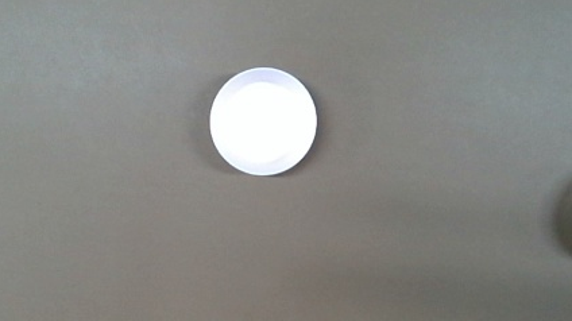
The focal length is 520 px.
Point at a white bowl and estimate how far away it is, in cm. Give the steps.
Location: (263, 112)
Edges: (263, 68), (263, 174)
Apparent span = 174 - 68 = 106 px
Actual span ~ 12.4 cm
Depth = focal length * actual span / apparent span = 520 * 12.4 / 106 = 60.8 cm
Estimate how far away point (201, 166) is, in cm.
64.7
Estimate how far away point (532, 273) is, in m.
0.648
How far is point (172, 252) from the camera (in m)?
0.669
